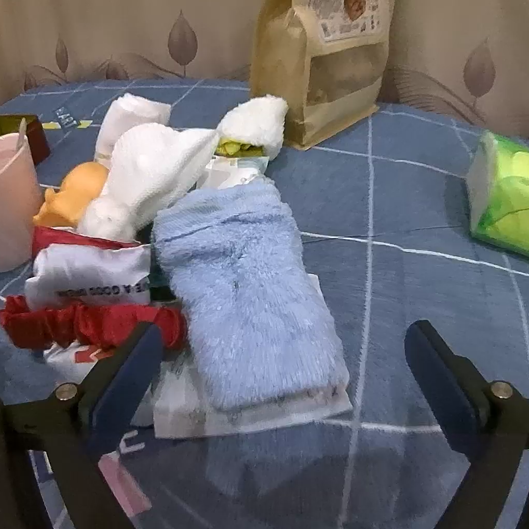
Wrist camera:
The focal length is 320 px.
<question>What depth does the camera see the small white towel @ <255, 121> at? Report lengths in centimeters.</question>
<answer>Looks like 25.6 centimeters.</answer>
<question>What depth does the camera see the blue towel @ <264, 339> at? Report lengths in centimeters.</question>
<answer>Looks like 12.4 centimeters.</answer>
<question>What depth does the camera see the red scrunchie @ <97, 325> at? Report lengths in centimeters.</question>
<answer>Looks like 12.4 centimeters.</answer>
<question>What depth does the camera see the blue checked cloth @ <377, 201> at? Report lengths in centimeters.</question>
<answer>Looks like 25.5 centimeters.</answer>
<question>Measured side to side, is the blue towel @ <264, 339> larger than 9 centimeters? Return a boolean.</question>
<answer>False</answer>
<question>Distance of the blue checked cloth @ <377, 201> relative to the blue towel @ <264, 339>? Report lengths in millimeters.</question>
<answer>Roughly 171 millimeters.</answer>
